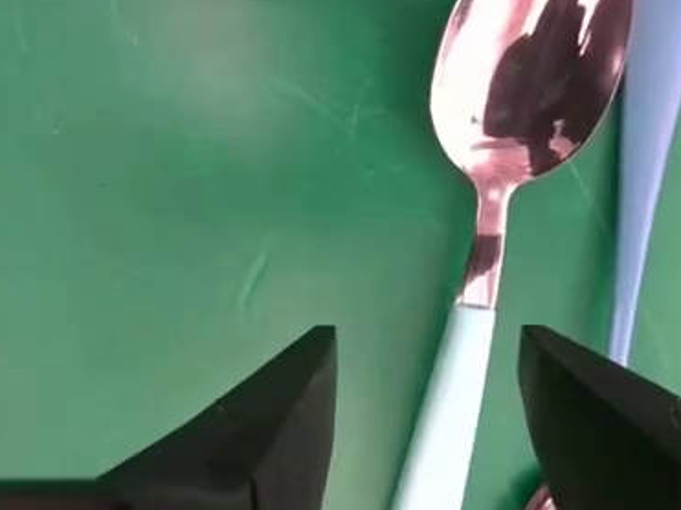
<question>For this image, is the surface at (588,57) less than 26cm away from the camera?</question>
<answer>Yes</answer>
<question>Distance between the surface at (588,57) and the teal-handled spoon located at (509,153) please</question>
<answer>Looks like 2.4cm.</answer>
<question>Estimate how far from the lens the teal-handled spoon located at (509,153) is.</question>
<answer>Somewhere near 12.4cm.</answer>
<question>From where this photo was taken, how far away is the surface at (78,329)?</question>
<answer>About 15.2cm.</answer>
